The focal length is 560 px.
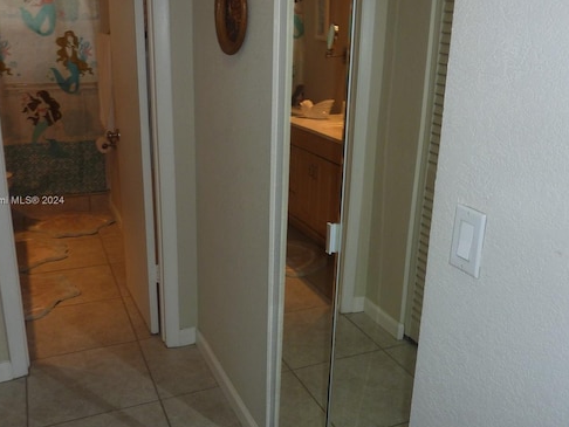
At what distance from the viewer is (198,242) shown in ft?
8.15

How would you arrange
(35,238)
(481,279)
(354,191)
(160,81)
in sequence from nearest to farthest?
(481,279)
(354,191)
(160,81)
(35,238)

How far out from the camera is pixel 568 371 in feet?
2.48

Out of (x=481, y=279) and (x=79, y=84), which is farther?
(x=79, y=84)

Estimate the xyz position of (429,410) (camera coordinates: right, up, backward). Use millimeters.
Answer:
(273, -370, -1055)

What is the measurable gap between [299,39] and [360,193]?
0.46 meters

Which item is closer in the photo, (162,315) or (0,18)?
(162,315)

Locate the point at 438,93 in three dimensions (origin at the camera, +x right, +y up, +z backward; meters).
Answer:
(0.33, 0.26, -1.18)

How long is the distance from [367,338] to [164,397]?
117 cm

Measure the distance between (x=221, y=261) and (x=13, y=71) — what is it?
308cm

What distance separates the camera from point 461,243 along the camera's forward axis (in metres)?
0.92

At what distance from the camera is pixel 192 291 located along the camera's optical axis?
2.60m

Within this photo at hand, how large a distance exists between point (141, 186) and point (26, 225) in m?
2.02

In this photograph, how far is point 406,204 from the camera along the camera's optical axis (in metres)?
1.32

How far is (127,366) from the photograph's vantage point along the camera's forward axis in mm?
2496

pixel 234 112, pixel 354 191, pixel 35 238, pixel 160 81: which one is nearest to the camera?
pixel 354 191

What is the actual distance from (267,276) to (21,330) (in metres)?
1.26

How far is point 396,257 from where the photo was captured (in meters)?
1.38

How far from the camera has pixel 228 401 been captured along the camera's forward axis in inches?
89.2

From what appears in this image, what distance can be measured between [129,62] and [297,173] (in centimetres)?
127

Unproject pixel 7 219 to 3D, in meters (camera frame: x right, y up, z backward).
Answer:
(-1.10, -0.02, -2.22)

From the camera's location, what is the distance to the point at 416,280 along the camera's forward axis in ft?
4.30
